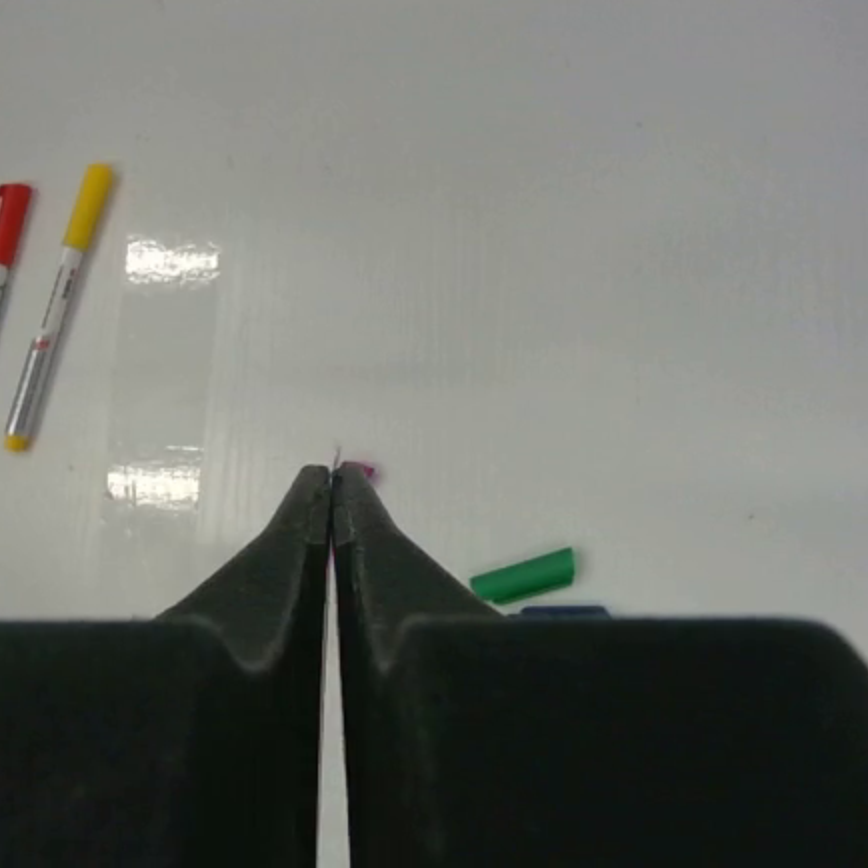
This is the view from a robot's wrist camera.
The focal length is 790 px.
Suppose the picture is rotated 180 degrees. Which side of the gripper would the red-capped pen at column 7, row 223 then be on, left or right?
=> Right
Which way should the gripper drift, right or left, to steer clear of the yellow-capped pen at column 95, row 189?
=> Right
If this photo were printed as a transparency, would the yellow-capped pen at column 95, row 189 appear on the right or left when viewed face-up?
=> Left
